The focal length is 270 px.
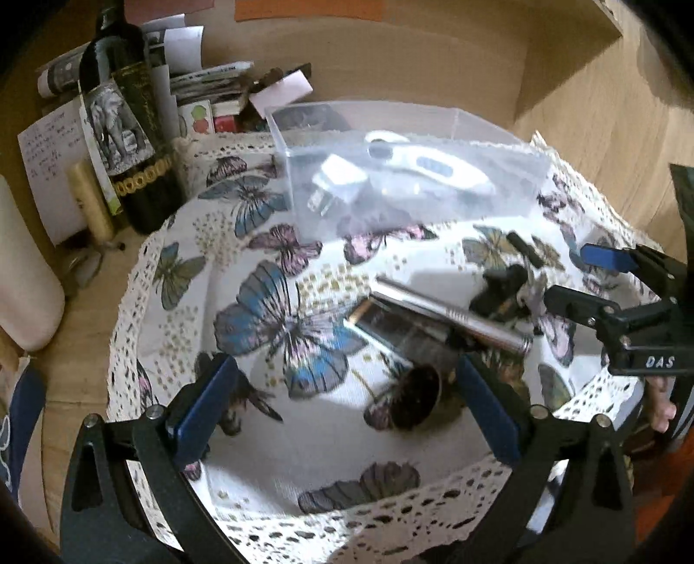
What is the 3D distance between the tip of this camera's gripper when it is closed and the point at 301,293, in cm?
4.7

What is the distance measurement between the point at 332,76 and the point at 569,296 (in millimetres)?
389

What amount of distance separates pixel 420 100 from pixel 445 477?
479mm

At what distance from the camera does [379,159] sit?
151 millimetres

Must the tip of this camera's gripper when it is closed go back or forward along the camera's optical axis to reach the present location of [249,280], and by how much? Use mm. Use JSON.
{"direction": "forward", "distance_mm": 30}

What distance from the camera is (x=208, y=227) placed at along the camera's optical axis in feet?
0.646

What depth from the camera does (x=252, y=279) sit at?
16.2 centimetres

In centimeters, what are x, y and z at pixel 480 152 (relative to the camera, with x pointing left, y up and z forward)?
(-10.1, 9.7, 16.7)

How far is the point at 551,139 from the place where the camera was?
0.330 m

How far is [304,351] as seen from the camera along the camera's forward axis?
13.4 cm

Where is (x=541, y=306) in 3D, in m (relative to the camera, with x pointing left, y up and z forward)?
(-0.144, -0.019, 0.159)

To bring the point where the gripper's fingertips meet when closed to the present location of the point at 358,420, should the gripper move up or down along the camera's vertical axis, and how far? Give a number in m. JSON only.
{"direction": "down", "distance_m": 0.029}

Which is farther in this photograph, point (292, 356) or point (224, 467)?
point (292, 356)

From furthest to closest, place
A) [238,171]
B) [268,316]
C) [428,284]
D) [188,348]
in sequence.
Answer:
[238,171] > [428,284] > [268,316] > [188,348]

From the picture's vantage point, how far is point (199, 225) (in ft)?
0.647

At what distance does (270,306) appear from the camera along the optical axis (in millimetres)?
150

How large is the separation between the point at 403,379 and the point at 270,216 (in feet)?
0.517

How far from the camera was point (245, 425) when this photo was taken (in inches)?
4.08

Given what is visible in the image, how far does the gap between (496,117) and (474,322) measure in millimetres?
494

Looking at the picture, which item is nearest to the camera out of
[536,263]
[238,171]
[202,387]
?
[202,387]

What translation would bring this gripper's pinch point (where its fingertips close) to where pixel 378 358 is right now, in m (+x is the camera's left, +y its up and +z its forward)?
(-0.016, -0.005, 0.003)

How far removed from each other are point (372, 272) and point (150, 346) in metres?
0.147

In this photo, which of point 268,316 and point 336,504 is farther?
point 268,316

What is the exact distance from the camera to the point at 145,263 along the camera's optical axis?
17.2 cm

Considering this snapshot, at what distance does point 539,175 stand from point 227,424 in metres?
0.320

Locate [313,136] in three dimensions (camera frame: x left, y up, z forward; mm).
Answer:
(39, 166, 273)

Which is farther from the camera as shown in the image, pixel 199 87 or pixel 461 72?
pixel 461 72
